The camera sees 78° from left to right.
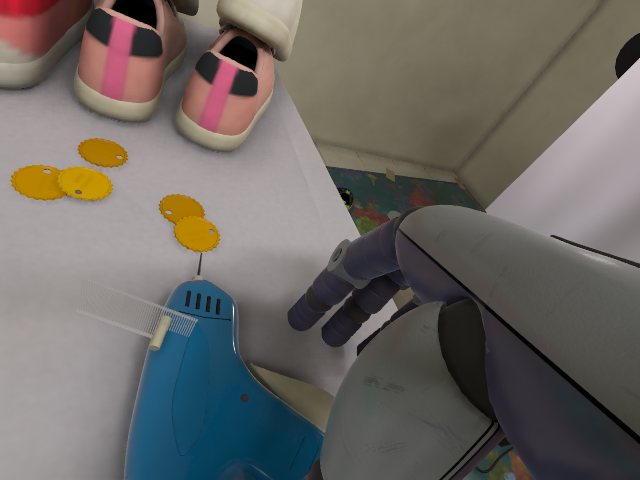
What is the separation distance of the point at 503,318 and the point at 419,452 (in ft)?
0.10

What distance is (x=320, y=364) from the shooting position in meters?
0.23

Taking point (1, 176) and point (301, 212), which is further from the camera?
point (301, 212)

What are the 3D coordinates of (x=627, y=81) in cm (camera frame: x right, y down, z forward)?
(52.4, -27.0, 67.3)

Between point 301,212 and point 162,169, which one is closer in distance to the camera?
point 162,169

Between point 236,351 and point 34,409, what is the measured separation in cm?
8.2

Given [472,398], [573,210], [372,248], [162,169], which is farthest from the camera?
[573,210]

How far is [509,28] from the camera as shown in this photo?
1.68 m

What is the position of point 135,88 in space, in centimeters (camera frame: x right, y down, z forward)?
(-13.2, -10.8, 28.2)

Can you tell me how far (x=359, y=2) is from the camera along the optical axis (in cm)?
139.1

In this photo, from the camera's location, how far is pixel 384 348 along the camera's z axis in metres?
0.09

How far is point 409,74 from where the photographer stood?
169.8 centimetres

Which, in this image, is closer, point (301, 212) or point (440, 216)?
point (440, 216)

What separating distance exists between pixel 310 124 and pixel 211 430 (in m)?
1.68

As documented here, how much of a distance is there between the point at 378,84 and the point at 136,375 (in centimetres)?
170.3

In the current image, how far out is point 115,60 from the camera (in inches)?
10.51

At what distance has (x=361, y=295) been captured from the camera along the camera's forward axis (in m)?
0.20

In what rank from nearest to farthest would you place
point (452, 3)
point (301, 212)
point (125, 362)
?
1. point (125, 362)
2. point (301, 212)
3. point (452, 3)

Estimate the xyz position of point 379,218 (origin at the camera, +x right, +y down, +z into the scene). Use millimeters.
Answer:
(244, -88, 1619)

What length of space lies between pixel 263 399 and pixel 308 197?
19.4 centimetres

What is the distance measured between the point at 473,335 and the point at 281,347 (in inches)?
6.53

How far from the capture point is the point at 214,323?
194 mm

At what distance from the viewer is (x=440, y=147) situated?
2133 mm
